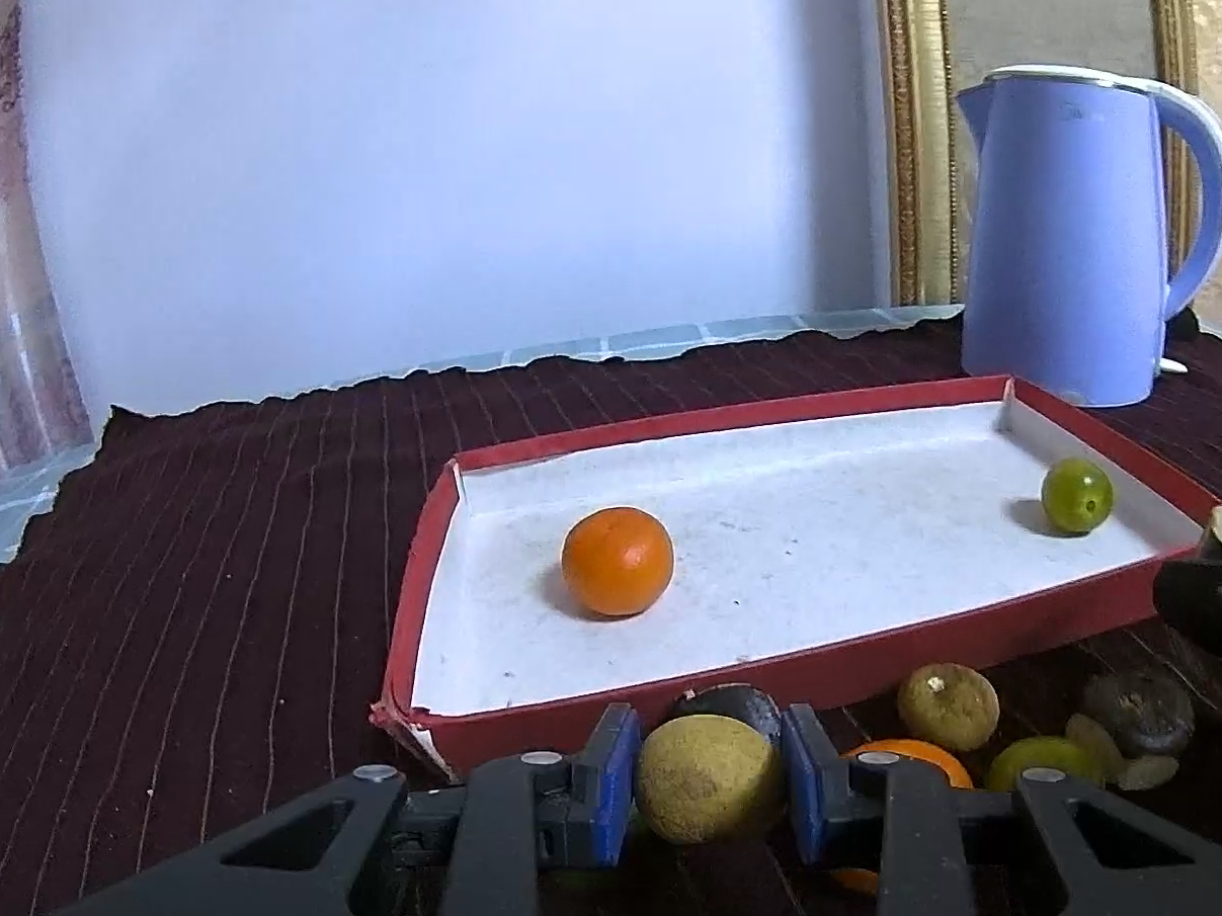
Nearer to camera: the orange at 617,564, or the tray at 865,536?

The orange is closer to the camera.

Determine the physical width of the orange at 617,564. Give it in cm. Round it.

It measures about 4 centimeters.

